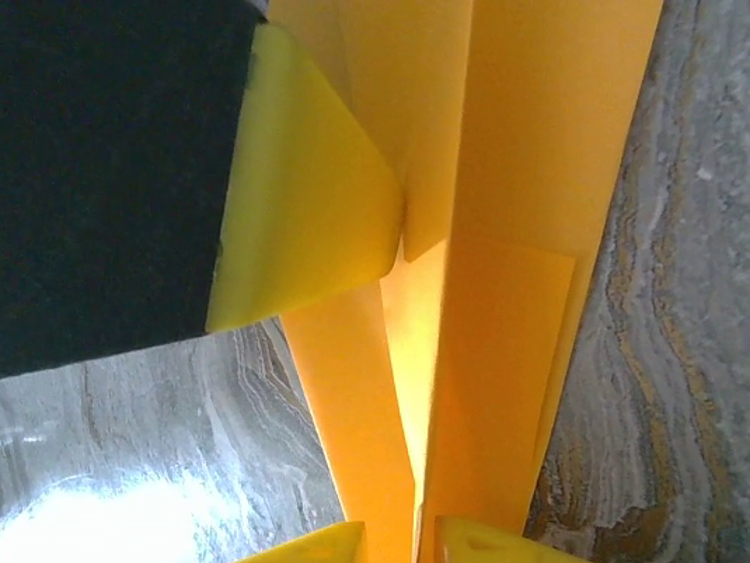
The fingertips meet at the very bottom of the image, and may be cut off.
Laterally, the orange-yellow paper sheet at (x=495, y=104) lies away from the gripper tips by 16 mm right.
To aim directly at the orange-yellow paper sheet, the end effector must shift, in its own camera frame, up.
